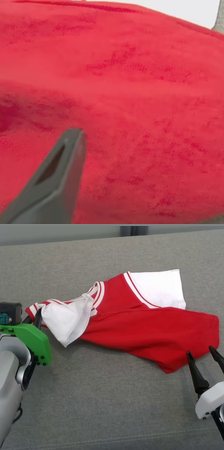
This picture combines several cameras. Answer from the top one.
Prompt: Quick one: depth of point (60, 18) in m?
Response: Close to 0.211m.

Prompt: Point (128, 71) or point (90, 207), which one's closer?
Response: Point (90, 207) is closest.

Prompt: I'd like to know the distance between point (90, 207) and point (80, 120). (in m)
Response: Around 0.042m, point to point.

